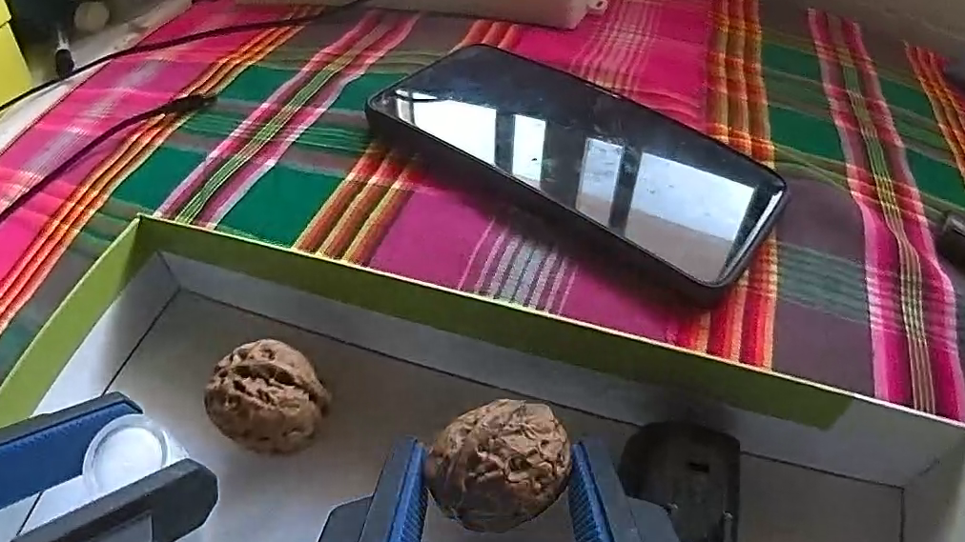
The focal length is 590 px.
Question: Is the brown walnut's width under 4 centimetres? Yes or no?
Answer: yes

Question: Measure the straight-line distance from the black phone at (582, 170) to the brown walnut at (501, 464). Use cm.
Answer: 12.2 centimetres

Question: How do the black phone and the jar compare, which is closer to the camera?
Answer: the jar

